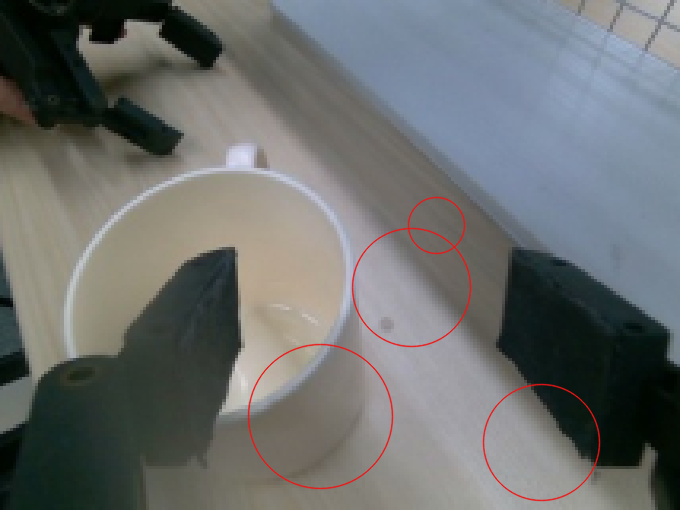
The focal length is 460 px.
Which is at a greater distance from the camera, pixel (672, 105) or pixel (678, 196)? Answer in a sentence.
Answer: Pixel (672, 105) is farther.
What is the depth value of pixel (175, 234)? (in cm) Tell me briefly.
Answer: 17.2 cm, roughly.
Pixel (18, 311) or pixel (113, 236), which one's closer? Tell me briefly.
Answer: Pixel (113, 236), it seems.
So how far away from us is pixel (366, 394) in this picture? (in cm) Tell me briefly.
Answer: 19.6 cm from the camera.
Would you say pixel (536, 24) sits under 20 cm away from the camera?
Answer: No.
